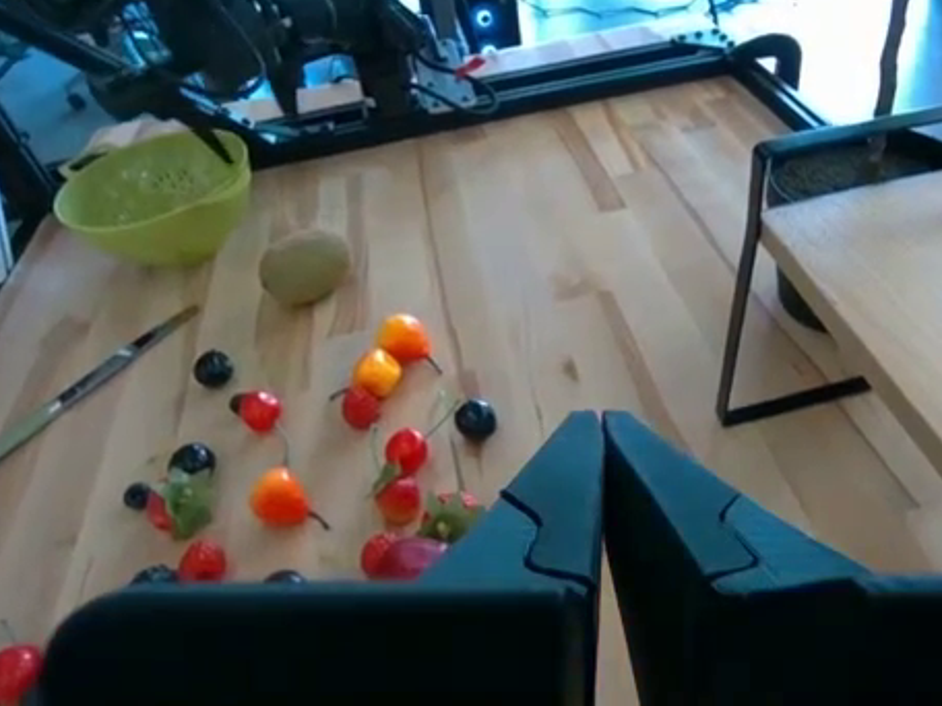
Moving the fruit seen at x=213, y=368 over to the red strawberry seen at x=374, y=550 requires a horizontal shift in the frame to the right.
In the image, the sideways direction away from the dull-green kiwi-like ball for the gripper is right.
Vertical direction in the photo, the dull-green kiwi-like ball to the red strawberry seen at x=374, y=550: down.
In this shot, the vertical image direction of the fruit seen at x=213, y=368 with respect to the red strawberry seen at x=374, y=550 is up.
